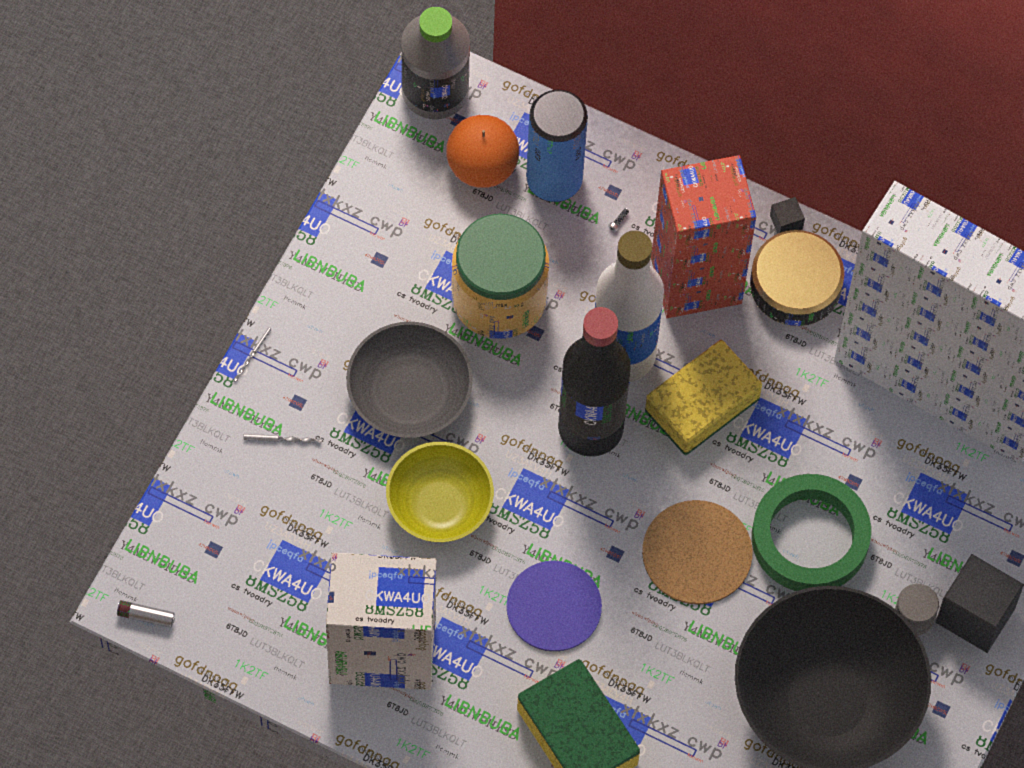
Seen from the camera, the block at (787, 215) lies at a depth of 4.0 m.
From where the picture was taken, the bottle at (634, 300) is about 3.9 m away.
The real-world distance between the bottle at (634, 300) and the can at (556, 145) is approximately 0.2 m.
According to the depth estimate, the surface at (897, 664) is 3.9 m from the camera.
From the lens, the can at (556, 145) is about 4.0 m away.
